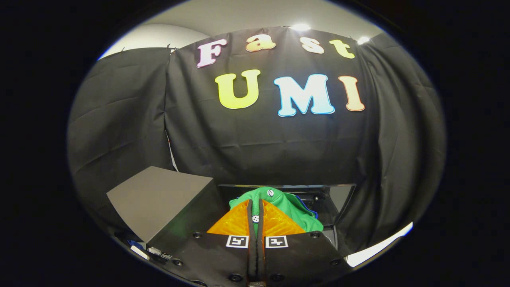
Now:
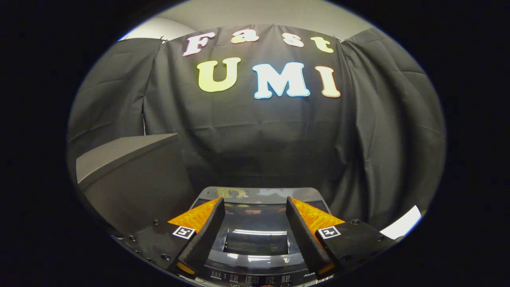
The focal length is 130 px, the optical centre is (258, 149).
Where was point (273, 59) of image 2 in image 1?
[294, 71]
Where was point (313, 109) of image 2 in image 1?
[337, 125]
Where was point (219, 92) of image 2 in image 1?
[242, 109]
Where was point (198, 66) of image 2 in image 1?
[216, 80]
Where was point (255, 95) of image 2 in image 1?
[279, 113]
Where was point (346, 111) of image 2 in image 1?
[369, 124]
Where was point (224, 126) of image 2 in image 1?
[250, 144]
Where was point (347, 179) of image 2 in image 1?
[364, 191]
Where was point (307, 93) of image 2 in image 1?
[332, 110]
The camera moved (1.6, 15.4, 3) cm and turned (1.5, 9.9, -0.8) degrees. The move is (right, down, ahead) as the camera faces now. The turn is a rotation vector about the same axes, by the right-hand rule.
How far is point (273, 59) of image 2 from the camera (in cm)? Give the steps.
Same point in image 1: (294, 71)
Lens distortion: too large to triangulate
Estimated depth ≈ 69.2 cm
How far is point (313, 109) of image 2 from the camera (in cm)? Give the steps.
Same point in image 1: (337, 125)
Lens distortion: too large to triangulate
Estimated depth ≈ 75.2 cm
